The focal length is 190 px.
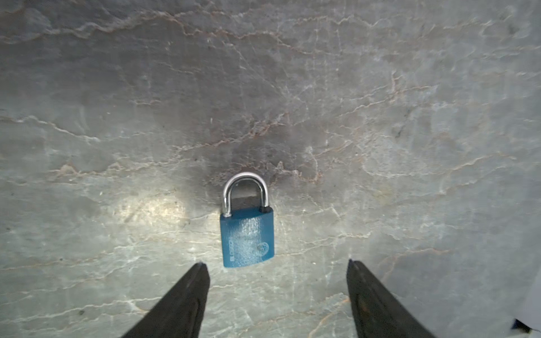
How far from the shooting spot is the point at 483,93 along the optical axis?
18.1cm

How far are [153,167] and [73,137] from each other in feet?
0.134

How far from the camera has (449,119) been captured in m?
0.175

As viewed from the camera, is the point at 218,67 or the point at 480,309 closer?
the point at 218,67

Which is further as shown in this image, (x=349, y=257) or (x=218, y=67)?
(x=349, y=257)

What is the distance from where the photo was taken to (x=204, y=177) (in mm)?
128

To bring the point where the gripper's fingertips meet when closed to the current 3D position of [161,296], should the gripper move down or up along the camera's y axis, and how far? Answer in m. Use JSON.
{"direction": "down", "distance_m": 0.037}

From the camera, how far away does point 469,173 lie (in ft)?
0.651

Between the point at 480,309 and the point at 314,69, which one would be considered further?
the point at 480,309

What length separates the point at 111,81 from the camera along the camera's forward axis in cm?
10.4

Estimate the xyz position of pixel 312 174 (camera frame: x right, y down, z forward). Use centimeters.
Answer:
(3.0, 0.6, 14.9)

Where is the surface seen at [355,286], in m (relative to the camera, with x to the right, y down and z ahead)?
(0.035, 0.048, 0.081)

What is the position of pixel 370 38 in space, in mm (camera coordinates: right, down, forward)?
(70, -87, 138)

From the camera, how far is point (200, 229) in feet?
0.443

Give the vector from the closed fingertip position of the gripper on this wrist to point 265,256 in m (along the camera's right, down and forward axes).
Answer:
(-0.006, 0.010, 0.043)

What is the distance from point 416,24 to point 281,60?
0.112 meters

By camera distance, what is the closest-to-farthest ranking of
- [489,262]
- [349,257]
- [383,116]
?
[383,116]
[349,257]
[489,262]

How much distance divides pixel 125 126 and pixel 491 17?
0.297 meters

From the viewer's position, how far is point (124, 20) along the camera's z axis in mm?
100

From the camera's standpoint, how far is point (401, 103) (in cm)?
15.7

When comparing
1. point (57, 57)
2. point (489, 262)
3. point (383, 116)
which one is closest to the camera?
point (57, 57)

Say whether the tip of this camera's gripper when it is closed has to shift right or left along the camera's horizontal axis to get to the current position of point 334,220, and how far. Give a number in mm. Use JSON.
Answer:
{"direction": "right", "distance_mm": 53}

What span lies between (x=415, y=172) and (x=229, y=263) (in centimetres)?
18.0

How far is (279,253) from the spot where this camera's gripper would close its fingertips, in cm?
6.5

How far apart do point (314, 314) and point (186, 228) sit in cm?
14.4

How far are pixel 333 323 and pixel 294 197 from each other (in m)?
0.138

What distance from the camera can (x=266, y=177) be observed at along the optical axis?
0.140m
